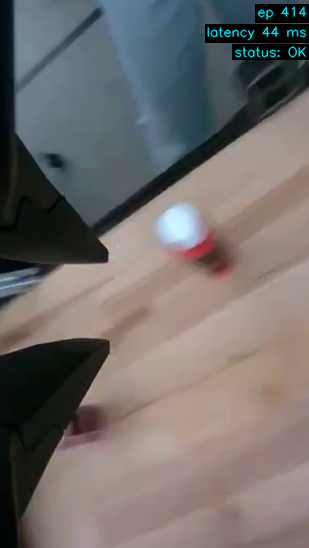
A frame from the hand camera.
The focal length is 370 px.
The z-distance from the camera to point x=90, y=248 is 9 cm.
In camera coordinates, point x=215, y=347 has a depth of 32 cm.
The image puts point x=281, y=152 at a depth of 34 cm.
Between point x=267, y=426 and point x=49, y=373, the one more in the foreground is point x=49, y=373.
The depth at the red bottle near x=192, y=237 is 26 cm.
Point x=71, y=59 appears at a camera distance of 177 cm.
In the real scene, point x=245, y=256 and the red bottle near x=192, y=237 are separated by 9 cm, point to point.
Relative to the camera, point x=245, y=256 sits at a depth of 33 cm.
